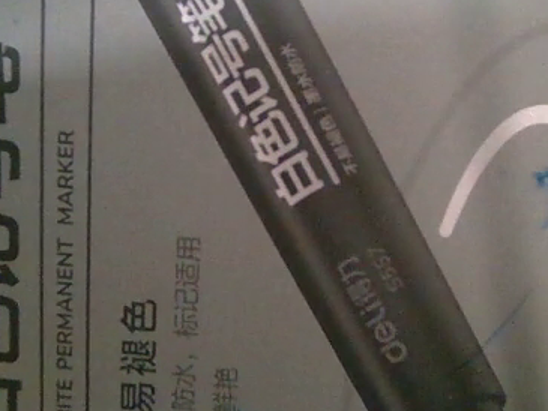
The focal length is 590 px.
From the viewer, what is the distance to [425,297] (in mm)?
65

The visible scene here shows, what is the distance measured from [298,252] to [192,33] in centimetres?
2.6

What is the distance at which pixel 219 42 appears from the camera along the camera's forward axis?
2.39 inches

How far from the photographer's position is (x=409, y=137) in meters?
0.06

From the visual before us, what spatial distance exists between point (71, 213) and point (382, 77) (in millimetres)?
37

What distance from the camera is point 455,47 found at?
0.06 m

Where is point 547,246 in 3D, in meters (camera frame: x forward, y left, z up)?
(0.064, -0.029, -0.004)

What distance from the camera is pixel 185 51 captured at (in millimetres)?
61

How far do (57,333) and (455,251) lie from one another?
0.149 feet

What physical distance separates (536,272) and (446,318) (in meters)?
0.01

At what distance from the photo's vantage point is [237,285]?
0.07 m

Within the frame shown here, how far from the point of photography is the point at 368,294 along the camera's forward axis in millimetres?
65

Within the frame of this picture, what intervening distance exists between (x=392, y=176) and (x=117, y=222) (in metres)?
0.03

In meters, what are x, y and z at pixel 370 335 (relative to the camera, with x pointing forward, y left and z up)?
(0.066, -0.010, -0.014)

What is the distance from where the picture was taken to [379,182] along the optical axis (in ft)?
0.21

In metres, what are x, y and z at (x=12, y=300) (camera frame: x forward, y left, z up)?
(0.067, 0.030, -0.011)

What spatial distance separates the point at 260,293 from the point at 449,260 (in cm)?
2.1

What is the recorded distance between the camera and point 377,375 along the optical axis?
0.07m
